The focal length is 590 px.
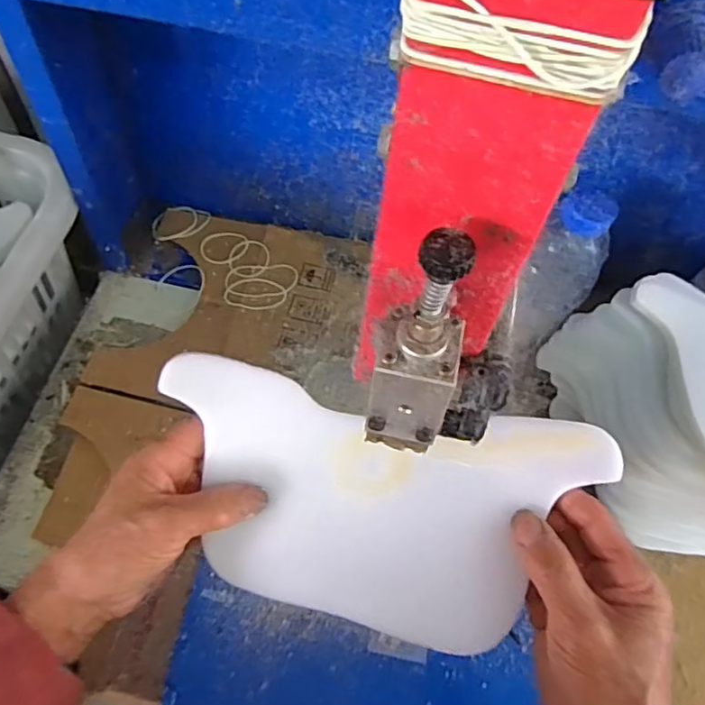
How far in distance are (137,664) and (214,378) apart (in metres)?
0.266

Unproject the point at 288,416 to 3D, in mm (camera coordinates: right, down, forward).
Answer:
(-40, 38, 356)

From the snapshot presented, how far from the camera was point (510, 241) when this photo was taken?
0.220 meters

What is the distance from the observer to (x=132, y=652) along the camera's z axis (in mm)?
459

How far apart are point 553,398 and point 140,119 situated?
508mm

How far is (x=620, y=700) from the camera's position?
289 millimetres

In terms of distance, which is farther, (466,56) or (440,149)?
(440,149)

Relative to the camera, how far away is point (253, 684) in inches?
17.90

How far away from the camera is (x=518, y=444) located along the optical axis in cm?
34.5

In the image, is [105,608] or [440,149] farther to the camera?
[105,608]

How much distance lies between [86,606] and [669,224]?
583 mm

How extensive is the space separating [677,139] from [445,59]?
433 millimetres

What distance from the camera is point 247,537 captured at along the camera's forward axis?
35.1 cm

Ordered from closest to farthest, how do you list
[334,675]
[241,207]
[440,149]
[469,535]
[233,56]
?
[440,149], [469,535], [334,675], [233,56], [241,207]

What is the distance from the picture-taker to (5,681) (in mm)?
282

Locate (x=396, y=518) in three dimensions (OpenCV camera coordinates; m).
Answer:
(0.024, 0.095, 0.343)

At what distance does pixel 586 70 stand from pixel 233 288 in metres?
0.516

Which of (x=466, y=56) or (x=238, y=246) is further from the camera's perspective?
(x=238, y=246)

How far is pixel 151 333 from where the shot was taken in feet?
2.034

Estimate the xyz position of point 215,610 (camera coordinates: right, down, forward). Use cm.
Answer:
(-11.2, 20.9, 47.9)

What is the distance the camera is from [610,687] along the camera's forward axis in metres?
0.291

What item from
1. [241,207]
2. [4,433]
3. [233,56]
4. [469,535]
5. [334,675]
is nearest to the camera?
[469,535]

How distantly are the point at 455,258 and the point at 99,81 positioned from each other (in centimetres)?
49.8
